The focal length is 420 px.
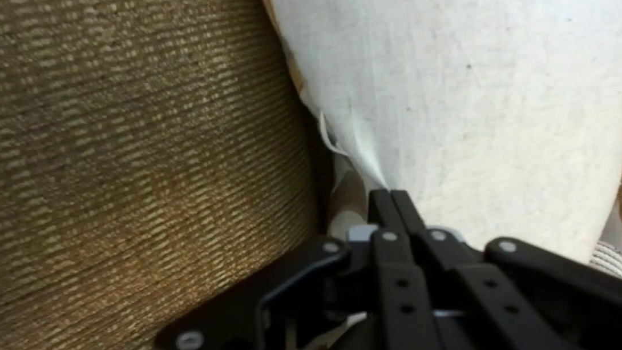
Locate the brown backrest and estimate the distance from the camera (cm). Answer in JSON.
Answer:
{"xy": [113, 139], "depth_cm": 15.8}

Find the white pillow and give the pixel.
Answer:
(513, 81)

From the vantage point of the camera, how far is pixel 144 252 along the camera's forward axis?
17.0 centimetres

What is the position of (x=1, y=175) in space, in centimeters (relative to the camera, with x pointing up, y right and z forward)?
(0.0, -10.4, 14.1)

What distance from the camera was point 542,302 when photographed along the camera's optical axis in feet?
0.361

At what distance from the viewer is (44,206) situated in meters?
0.148

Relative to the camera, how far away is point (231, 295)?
99 mm

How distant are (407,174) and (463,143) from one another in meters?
0.028

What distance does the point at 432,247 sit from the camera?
12.2cm

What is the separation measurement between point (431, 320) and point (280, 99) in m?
0.154

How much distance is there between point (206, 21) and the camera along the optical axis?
0.596 feet

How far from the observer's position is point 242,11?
7.63 inches

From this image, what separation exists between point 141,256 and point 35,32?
0.090 meters

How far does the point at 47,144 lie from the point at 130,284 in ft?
0.205

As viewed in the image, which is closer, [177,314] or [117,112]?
[117,112]

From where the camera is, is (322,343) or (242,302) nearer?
(242,302)

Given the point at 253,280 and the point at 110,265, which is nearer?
the point at 253,280

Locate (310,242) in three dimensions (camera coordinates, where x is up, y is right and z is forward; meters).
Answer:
(-0.020, 0.000, 0.122)

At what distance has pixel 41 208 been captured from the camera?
0.148 metres
